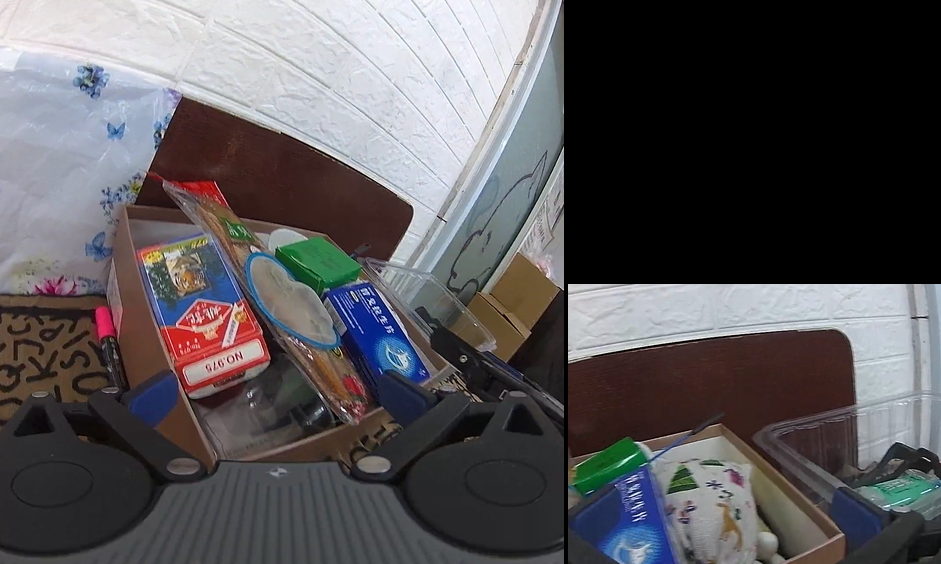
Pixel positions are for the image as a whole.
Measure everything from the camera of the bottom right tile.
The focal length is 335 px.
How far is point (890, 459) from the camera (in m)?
0.344
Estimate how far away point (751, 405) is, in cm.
42.5
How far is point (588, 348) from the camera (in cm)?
39.1
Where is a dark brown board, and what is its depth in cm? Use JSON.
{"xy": [683, 387], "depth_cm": 39.8}
